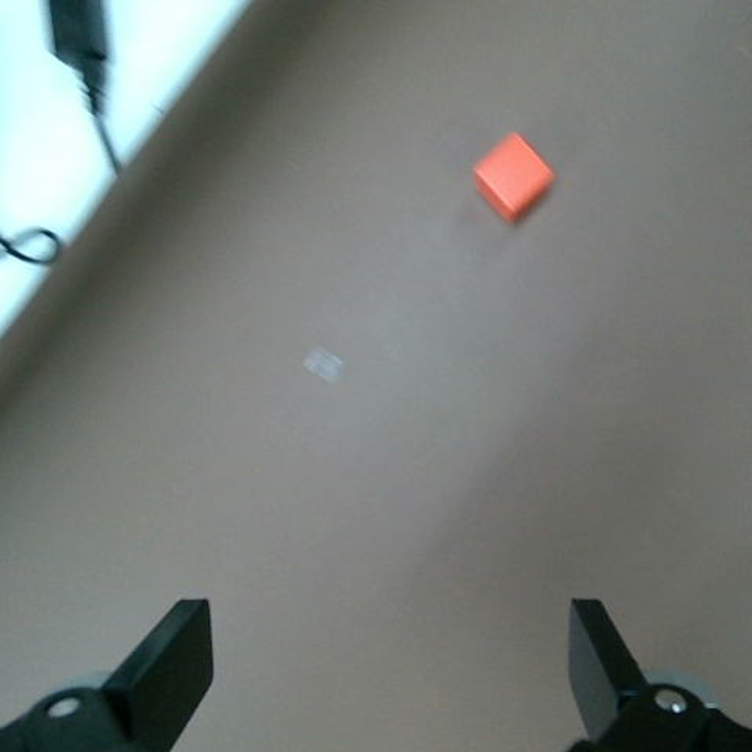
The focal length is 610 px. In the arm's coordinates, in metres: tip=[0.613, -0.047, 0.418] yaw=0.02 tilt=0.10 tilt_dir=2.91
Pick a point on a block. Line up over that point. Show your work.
Block: pixel (514, 176)
Spot straight below the gripper: (462, 419)
Error right in the picture ≈ 0.050 m
Error up in the picture ≈ 0.217 m
Picture right, in the arm's axes = (cos(yaw), sin(yaw)) = (cos(0.02), sin(0.02)) = (1.000, 0.020)
Picture up, in the arm's axes = (-sin(yaw), cos(yaw)) = (-0.020, 1.000)
Move = error right × picture right + error up × picture up = 0.050 × (1.000, 0.020) + 0.217 × (-0.020, 1.000) = (0.046, 0.218) m
Target = tip + move = (0.613, -0.047) + (0.046, 0.218) = (0.659, 0.171) m
Distance to move = √(0.046² + 0.218²) = 0.223 m
Lined up before the move (within 0.02 m)? 0.223 ≥ 0.02, so no
